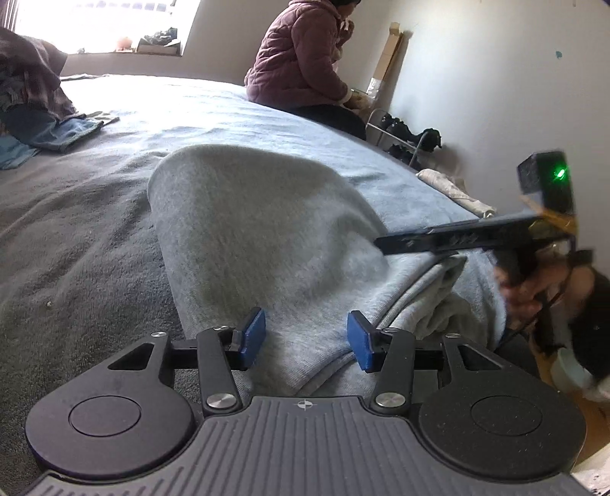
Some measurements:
Prompt: Need depth of pixel x=537, y=192 from the camera. Measure in inches. Number only.
Response: 7.5

Prompt: Which is further off, pixel x=312, y=109 or pixel x=347, y=301?
Response: pixel x=312, y=109

Prompt: Pixel x=347, y=301 and pixel x=196, y=37: distance? Measure in inches. Number only.
Response: 98.0

